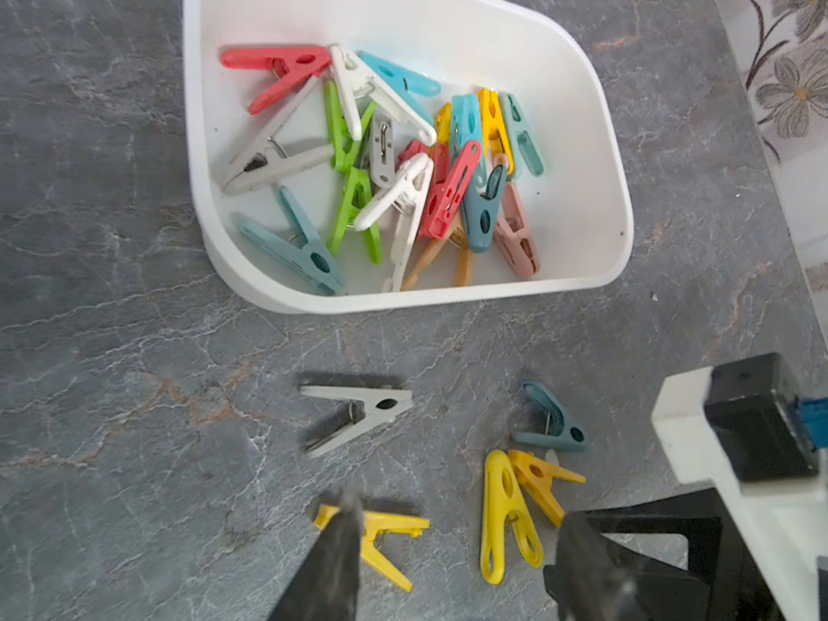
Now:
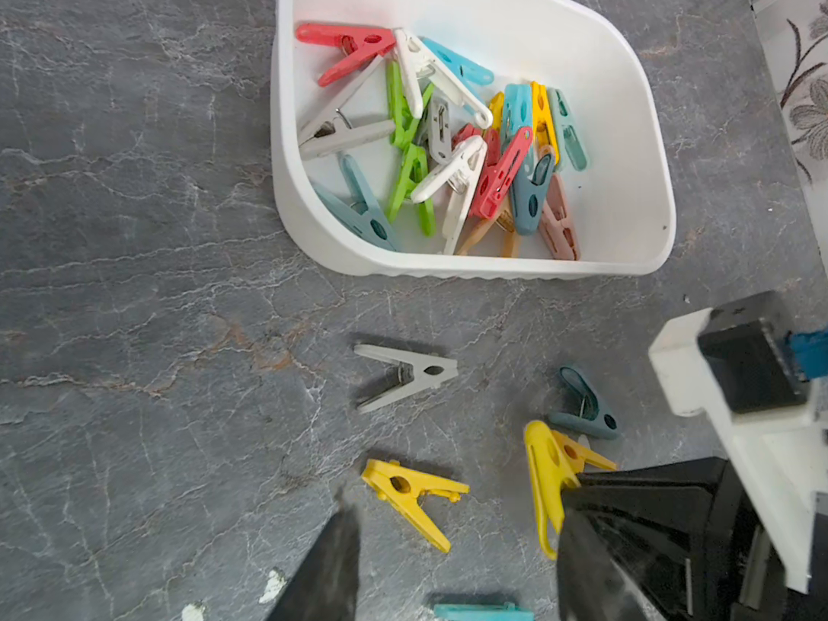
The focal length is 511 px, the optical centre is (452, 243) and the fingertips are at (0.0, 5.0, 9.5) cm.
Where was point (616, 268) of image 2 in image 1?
[576, 283]
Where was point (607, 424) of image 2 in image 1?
[574, 438]
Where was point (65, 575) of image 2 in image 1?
out of view
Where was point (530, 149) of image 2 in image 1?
[481, 161]
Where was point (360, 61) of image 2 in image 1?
[293, 84]
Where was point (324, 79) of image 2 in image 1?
[254, 106]
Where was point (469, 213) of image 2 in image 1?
[418, 235]
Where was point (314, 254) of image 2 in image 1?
[248, 297]
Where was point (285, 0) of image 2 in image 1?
[191, 32]
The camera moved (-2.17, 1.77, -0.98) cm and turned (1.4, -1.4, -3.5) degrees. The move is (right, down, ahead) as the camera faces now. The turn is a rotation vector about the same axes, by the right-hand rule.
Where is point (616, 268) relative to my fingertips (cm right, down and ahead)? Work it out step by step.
Match in image 1: (576, 283)
Lens distortion: small
With the camera's turn undone = (576, 283) rotated by (-1.4, 1.4, 3.5) degrees = (587, 304)
Parallax in y = 304 - 268 = 36 px
Pixels from centre = 304 - 243 = 61 px
Depth = (focal length * move down - pixels from centre * move ahead) / parallax = (511 * 1.77 - 61 * (-0.98)) / 36 = (904.47 - (-59.78)) / 36 = 964.25 / 36 = 26.8 cm
Right of the camera = (x - centre x) * depth / focal length = (616 - 452) * 26.8 / 511 = 8.6 cm
Down from the camera = (y - centre y) * depth / focal length = (268 - 243) * 26.8 / 511 = 1.3 cm
From the fingertips = (right, down, depth) - fingertips = (8.6, 1.3, 26.8) - (0.0, 5.0, 9.5) = (8.6, -3.7, 17.3) cm
Would the fingertips close on that exact spot? no
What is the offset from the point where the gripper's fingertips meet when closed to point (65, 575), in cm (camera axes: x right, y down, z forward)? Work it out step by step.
Match in image 1: out of view, so can't triangulate
Depth: about 17.6 cm
Right of the camera: about -13.4 cm
Down from the camera: about 10.8 cm
From the fingertips = (right, down, depth) - fingertips = (-13.4, 10.8, 17.6) - (0.0, 5.0, 9.5) = (-13.4, 5.8, 8.1) cm
Would the fingertips close on that exact spot? no
